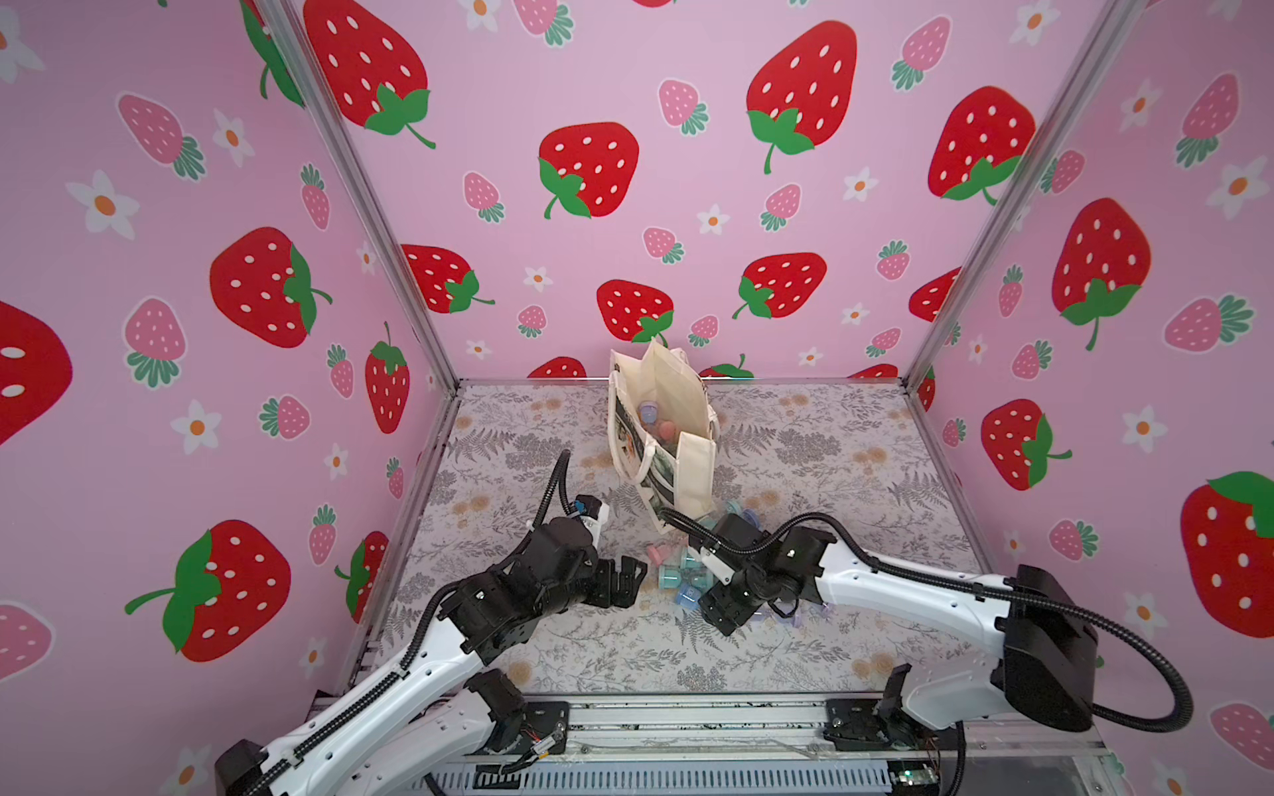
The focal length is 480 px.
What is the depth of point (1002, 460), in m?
0.953
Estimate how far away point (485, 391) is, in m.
1.221
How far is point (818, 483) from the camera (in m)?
1.048
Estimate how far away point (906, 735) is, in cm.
64.4
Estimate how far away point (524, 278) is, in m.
1.052
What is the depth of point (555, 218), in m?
0.955
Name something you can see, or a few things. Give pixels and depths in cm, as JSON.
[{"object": "aluminium base rail", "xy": [839, 743], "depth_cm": 73.7}, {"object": "left aluminium corner post", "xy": [339, 134], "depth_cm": 79.9}]
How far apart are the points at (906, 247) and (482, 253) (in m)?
0.876
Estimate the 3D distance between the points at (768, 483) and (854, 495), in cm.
18.4
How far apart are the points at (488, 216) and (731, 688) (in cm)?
96.3
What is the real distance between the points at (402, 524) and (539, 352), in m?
0.493
